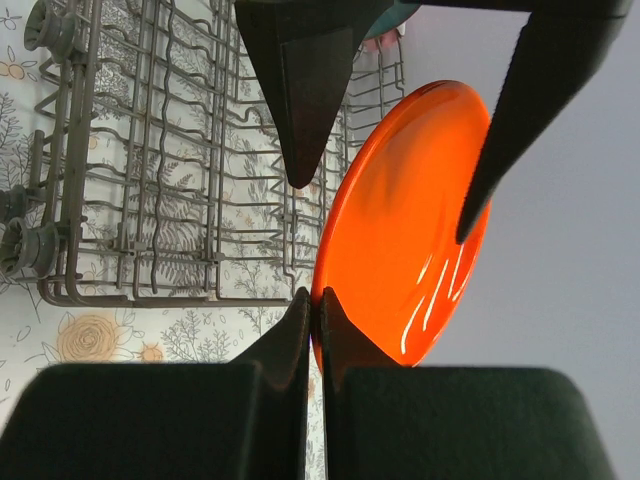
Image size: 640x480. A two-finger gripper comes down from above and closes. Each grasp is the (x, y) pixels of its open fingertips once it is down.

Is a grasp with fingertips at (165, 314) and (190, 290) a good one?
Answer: No

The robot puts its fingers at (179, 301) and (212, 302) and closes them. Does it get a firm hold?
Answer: No

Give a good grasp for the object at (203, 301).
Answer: [[193, 317], [196, 285]]

